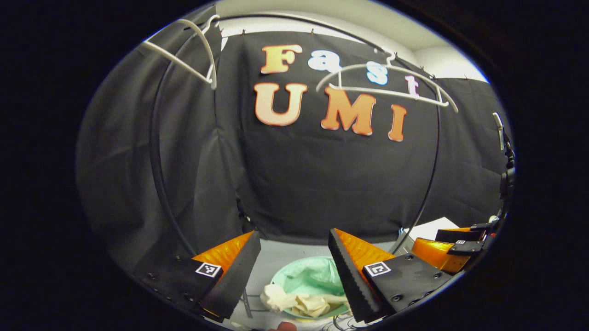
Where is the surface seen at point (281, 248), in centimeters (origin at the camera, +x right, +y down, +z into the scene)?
(-11.9, 81.2, 111.8)

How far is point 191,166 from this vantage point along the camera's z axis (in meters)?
0.63

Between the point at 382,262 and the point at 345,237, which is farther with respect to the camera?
the point at 345,237

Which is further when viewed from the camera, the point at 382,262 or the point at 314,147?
the point at 314,147

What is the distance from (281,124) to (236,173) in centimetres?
50.0

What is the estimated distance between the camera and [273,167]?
95.5 centimetres

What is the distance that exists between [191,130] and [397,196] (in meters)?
1.45

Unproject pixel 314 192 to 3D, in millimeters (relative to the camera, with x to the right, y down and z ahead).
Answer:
(138, 195, 985)

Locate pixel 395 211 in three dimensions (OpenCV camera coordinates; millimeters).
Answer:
(835, 412, 970)

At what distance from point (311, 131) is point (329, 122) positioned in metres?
0.13

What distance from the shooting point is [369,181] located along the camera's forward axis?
2.991ft

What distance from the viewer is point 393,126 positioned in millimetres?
786

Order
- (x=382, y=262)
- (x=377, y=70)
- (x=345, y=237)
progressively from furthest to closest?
(x=377, y=70), (x=345, y=237), (x=382, y=262)

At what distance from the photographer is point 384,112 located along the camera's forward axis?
2.503ft

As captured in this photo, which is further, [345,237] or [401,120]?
[401,120]

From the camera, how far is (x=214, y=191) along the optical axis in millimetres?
812

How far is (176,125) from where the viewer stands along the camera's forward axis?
0.48 meters

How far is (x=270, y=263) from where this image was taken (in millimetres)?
966

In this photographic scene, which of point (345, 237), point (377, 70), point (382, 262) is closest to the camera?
point (382, 262)

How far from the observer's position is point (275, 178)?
38.55 inches

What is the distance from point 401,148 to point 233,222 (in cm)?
137.3

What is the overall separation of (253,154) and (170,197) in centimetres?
60.6

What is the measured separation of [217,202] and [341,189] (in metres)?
0.83
